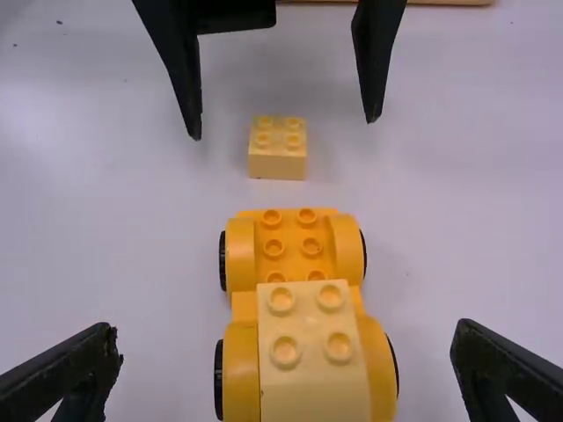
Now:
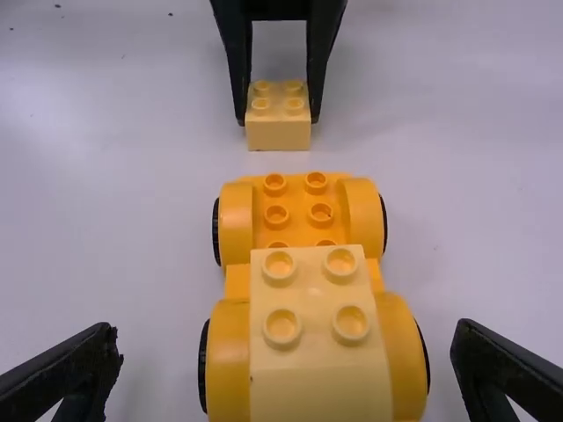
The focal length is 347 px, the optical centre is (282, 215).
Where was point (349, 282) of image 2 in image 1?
[337, 312]
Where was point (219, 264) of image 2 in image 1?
[224, 290]
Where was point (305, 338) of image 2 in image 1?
[303, 359]
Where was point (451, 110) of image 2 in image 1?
[424, 144]
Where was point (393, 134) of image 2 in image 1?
[373, 166]
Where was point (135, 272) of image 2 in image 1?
[147, 294]
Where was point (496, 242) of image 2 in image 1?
[458, 267]
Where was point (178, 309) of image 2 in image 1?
[187, 328]
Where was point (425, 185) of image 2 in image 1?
[399, 214]
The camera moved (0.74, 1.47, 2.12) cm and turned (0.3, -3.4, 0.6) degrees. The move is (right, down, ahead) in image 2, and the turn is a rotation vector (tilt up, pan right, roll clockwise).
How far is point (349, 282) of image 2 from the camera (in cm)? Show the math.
Same point in image 1: (337, 312)
Lens distortion: small
Without the rotation = (337, 312) rotated by (-0.3, 3.4, -0.6) degrees = (359, 314)
Shift in y = 314 − 282 = 32 px
Pixels from centre = 314 − 215 = 99 px
Depth = (focal length × move down − pixels from centre × move ahead) ÷ shift = (347 × 1.47 − 99 × 2.12) ÷ 32 = (510.09 − 209.88) ÷ 32 = 300.21 ÷ 32 = 9.4 cm
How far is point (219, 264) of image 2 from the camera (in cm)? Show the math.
Same point in image 1: (224, 290)
Lens distortion: small
Without the rotation = (224, 290) rotated by (-0.3, 3.4, -0.6) degrees = (246, 292)
Shift in y = 292 − 264 = 28 px
Pixels from centre = 292 − 215 = 77 px
Depth = (focal length × move down − pixels from centre × move ahead) ÷ shift = (347 × 1.47 − 77 × 2.12) ÷ 28 = (510.09 − 163.24) ÷ 28 = 346.85 ÷ 28 = 12.4 cm
